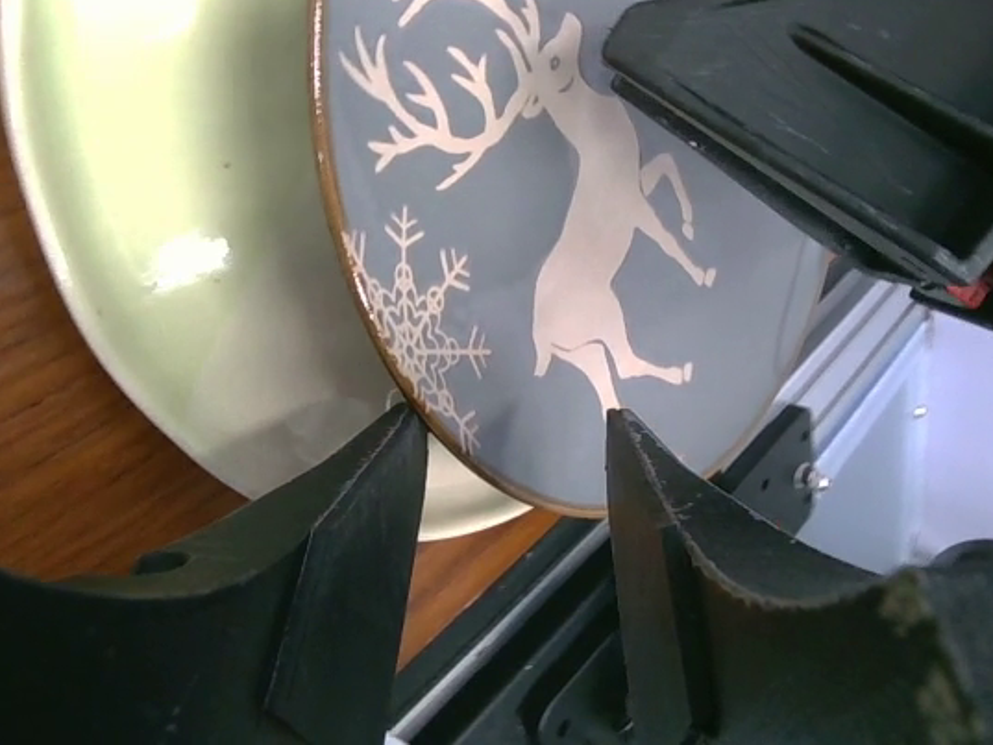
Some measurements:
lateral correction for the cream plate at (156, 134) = Left
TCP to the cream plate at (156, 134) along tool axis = 23 mm
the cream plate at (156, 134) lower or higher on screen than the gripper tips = Higher
